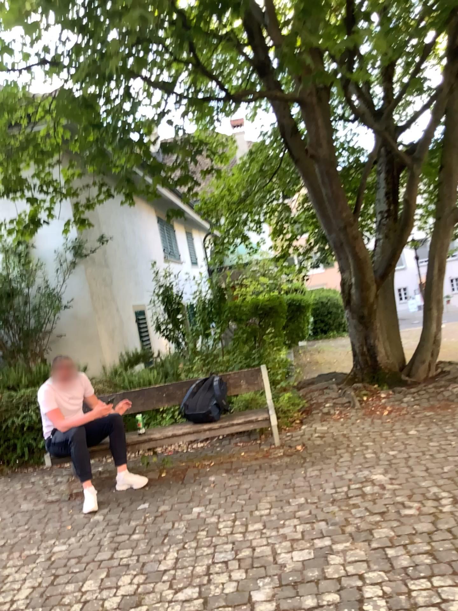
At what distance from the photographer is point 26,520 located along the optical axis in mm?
3967

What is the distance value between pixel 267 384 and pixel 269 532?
1.77 metres

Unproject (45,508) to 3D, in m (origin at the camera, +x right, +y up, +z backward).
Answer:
(-1.51, -1.73, -4.18)

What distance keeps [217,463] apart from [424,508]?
83.3 inches

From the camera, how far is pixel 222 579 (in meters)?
2.56

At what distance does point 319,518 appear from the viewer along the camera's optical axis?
3119 mm

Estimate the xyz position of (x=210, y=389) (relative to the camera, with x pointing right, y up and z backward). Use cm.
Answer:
(-17, -83, -468)

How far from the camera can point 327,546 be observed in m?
2.74

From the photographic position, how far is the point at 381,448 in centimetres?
426

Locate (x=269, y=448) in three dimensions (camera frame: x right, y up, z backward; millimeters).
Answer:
(398, -1428, -4836)

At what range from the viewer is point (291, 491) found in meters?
3.65

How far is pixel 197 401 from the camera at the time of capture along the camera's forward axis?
4.61 metres

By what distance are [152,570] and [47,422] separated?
1771 mm

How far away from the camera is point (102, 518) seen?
3725 millimetres

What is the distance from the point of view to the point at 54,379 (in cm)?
415
